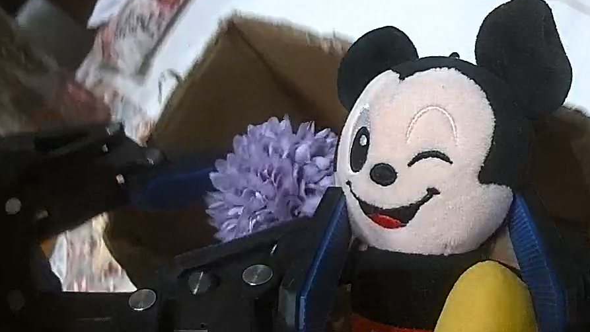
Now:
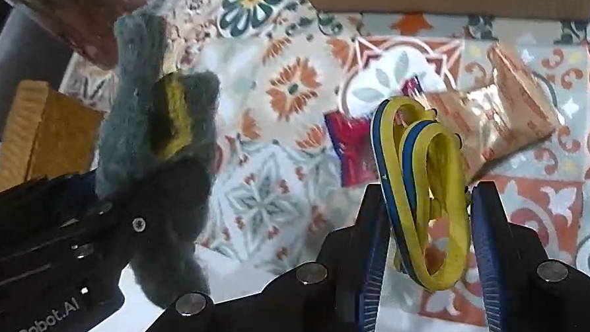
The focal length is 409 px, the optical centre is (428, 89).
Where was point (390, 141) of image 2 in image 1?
out of view
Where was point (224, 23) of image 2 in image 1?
hidden
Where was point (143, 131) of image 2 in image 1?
moved
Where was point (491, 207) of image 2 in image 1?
on the gripper
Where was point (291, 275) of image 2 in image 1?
on the gripper
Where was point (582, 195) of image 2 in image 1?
out of view
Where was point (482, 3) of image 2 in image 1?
out of view
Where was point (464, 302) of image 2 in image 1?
out of view
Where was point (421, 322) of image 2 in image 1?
out of view
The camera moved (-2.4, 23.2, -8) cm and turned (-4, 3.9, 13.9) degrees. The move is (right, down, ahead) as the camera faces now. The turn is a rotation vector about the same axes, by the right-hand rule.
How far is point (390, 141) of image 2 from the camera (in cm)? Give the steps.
Same point in image 1: out of view, so can't triangulate
Depth by eye ≈ 11.1 cm
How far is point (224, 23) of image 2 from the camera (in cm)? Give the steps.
Same point in image 1: hidden, so can't triangulate
Depth by eye ≈ 39.3 cm
